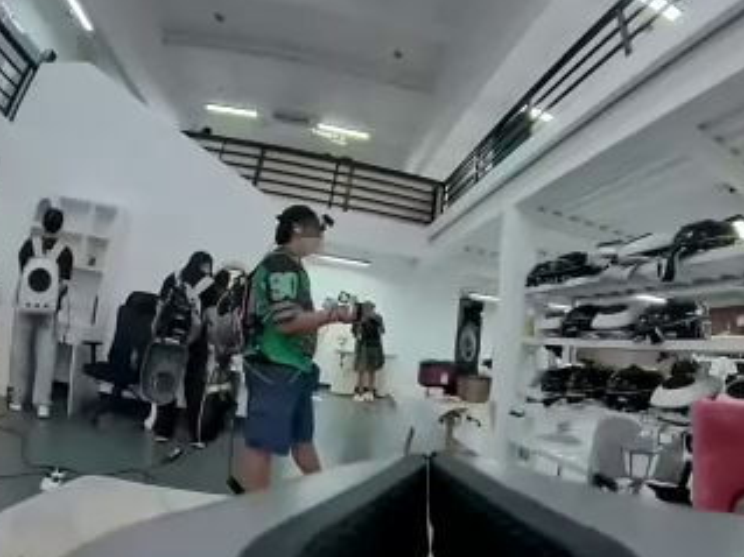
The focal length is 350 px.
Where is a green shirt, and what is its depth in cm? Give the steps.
Location: (281, 283)
Endpoints: (279, 363), (288, 253)
Span in the image = sqrt((288 - 279)^2 + (363 - 253)^2) = 110 px
Physical span: about 52.9 cm
Distance from the camera = focal length * physical span / span in the image = 350 * 52.9 / 110 = 168.3 cm
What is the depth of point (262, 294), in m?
1.576
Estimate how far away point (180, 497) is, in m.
0.478
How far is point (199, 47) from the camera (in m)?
5.154
